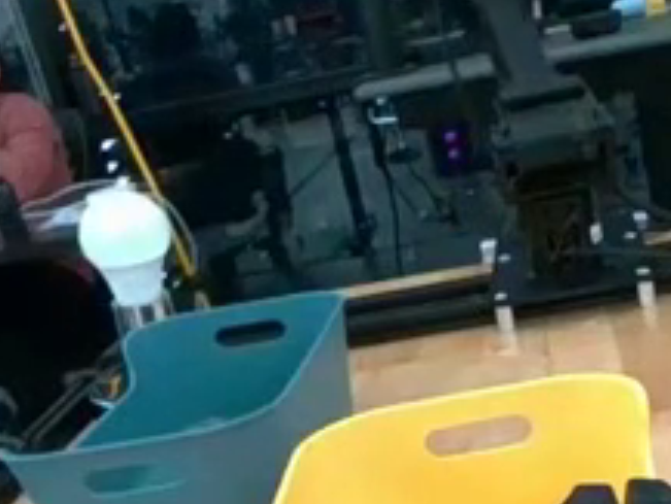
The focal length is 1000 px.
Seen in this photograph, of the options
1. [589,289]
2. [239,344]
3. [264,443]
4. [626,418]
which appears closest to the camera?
[626,418]

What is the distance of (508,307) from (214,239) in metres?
3.04

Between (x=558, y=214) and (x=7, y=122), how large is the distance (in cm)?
236.9

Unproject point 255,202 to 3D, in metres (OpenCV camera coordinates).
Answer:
(-0.264, -0.168, 3.697)

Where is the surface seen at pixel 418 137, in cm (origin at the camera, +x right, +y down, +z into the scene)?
(11.5, -15.0, 134.9)

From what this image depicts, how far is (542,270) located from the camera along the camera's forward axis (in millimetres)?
749

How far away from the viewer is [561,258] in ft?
2.43

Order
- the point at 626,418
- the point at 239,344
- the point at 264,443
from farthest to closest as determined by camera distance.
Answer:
the point at 239,344
the point at 264,443
the point at 626,418

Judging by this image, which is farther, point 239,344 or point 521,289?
point 521,289

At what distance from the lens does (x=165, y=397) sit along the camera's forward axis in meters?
0.66

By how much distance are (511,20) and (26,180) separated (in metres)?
2.17

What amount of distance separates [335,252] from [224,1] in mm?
922

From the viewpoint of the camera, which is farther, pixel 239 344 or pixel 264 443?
pixel 239 344

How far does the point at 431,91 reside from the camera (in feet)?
4.13

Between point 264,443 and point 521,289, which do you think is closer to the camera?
point 264,443

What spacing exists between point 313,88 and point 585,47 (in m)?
2.43

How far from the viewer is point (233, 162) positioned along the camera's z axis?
12.103 feet

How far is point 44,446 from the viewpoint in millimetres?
689

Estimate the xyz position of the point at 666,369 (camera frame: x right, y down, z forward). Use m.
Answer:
(0.206, 0.072, 0.599)

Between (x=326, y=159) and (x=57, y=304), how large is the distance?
1.14 metres

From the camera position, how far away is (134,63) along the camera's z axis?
12.138ft

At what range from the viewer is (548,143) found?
2.314ft

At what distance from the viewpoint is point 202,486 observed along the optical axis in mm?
474
